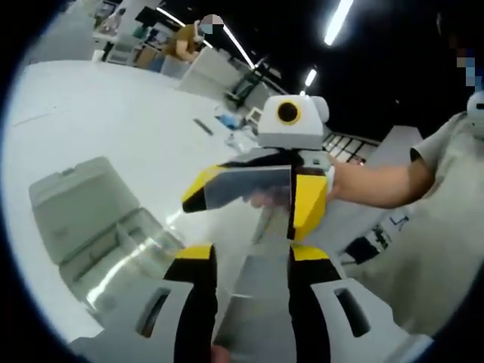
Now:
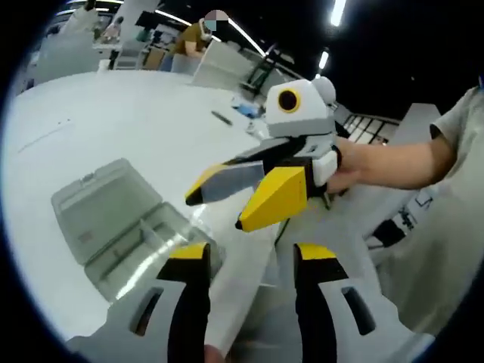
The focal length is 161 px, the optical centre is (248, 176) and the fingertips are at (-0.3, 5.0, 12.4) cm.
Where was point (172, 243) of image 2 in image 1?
[144, 248]
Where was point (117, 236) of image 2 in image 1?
[93, 237]
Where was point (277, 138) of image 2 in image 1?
[268, 149]
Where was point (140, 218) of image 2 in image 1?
[116, 221]
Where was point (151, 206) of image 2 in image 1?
[128, 210]
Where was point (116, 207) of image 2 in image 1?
[93, 207]
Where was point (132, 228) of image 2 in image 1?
[109, 230]
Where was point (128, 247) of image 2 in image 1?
[103, 250]
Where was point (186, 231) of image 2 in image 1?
[158, 236]
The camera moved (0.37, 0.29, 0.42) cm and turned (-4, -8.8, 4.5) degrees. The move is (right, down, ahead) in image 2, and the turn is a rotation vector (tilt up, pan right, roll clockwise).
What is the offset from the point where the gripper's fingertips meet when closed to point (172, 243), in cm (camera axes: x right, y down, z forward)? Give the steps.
Match in image 1: (144, 248)
Lens distortion: too large to triangulate
Depth by eye ≈ 20.9 cm
Right of the camera ≈ -11.6 cm
Down from the camera ≈ 10.3 cm
From the fingertips = (right, down, depth) - fingertips = (-11.6, 10.3, 20.9) - (-0.3, 5.0, 12.4) = (-11.3, 5.3, 8.5) cm
Between the fingers? no
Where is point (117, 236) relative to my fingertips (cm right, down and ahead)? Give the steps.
Match in image 1: (93, 237)
Lens distortion: too large to triangulate
Depth by eye ≈ 13.6 cm
Right of the camera ≈ -15.9 cm
Down from the camera ≈ 7.3 cm
From the fingertips = (right, down, depth) - fingertips = (-15.9, 7.3, 13.6) - (-0.3, 5.0, 12.4) = (-15.6, 2.3, 1.2) cm
Between the fingers? no
